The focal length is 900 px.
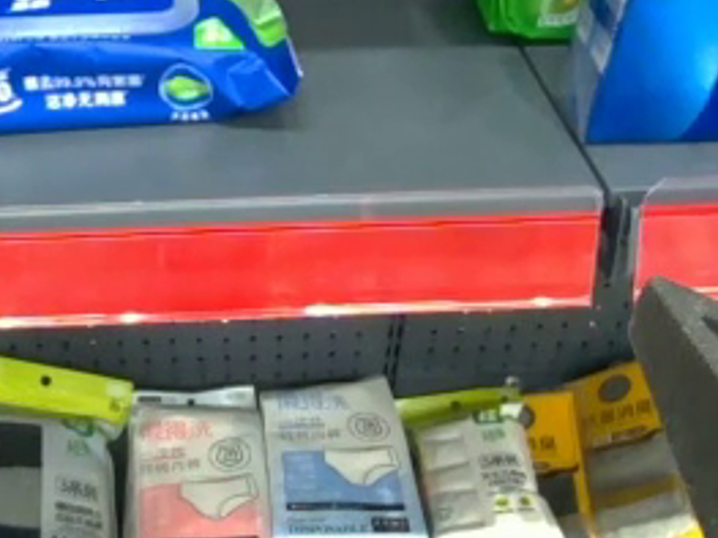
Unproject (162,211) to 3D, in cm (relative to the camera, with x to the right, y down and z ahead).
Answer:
(-7.8, -2.3, 35.1)

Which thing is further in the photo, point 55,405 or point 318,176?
point 55,405

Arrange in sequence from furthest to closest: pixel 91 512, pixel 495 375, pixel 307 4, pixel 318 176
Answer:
pixel 495 375 → pixel 91 512 → pixel 307 4 → pixel 318 176

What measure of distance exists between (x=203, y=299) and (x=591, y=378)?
0.592 meters

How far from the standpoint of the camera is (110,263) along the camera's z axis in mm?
348

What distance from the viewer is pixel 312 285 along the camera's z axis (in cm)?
36.5

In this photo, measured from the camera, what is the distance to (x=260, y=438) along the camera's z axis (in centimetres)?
75.1

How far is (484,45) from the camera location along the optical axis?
500 mm

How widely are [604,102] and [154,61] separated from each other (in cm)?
19.1

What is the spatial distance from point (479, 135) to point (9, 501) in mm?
471

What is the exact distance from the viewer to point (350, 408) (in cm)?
79.0

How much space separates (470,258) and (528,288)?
0.027m

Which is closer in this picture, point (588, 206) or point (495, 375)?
point (588, 206)

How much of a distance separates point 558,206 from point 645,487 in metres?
0.467

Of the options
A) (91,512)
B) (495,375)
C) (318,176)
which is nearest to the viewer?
(318,176)

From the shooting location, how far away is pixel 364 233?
363 mm

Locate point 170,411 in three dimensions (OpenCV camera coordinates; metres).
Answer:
(-0.164, 0.123, 0.760)

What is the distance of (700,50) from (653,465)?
47.8 centimetres

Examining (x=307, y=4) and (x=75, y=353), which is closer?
(x=307, y=4)

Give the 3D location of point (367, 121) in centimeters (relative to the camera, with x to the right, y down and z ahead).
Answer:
(0.2, -6.6, 42.3)

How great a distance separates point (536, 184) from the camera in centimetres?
38.1

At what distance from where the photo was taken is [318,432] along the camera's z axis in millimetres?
763

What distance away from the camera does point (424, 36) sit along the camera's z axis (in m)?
0.507
